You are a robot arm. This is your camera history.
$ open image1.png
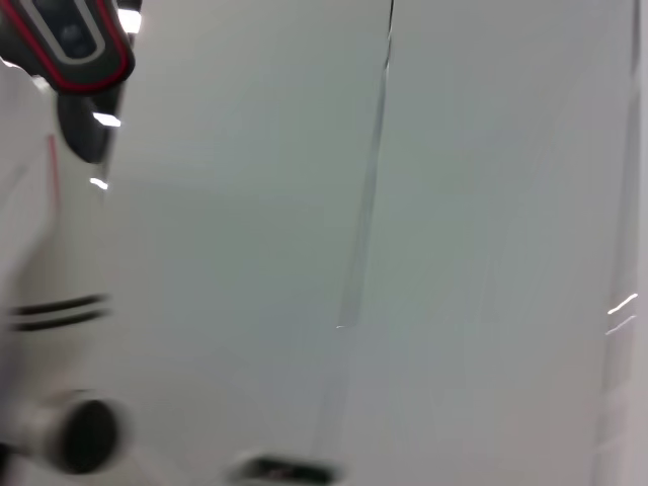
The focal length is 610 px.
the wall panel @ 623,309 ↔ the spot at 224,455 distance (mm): 590
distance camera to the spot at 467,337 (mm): 876
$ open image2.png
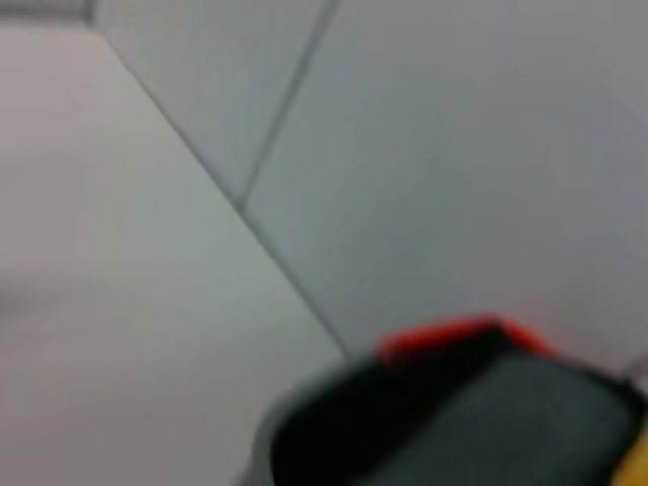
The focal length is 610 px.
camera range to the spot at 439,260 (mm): 493
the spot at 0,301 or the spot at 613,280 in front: spot at 613,280
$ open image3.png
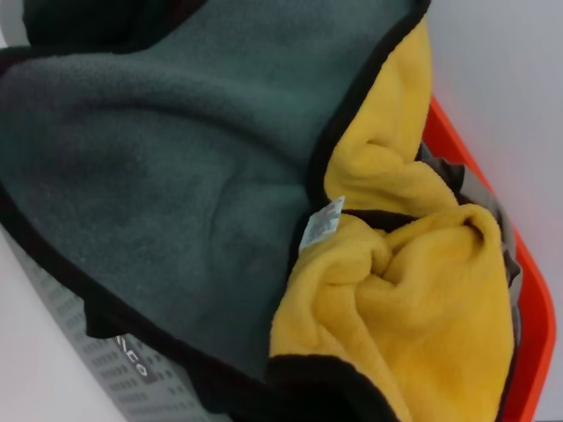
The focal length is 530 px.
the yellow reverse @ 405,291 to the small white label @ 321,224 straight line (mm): 53
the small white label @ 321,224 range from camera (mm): 274
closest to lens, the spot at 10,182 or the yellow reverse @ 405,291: spot at 10,182
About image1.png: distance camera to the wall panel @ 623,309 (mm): 882
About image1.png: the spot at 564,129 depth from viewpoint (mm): 948
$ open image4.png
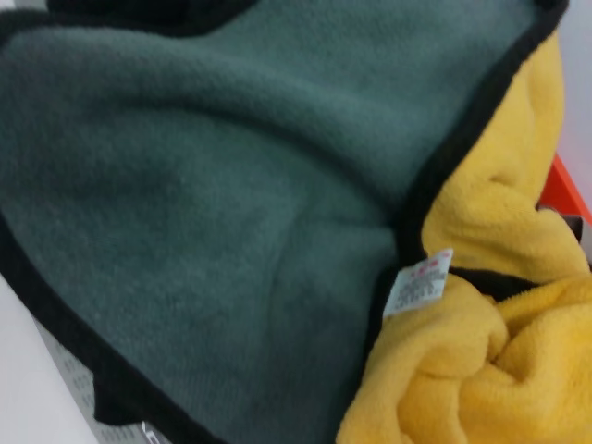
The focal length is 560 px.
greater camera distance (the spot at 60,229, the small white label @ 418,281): small white label @ 418,281
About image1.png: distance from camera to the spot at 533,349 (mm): 881
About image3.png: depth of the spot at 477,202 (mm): 385
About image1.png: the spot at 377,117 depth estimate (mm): 929
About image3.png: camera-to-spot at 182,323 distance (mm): 241
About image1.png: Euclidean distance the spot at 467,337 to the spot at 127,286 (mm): 480
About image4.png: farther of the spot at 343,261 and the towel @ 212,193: spot at 343,261
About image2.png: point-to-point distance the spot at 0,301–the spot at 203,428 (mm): 192
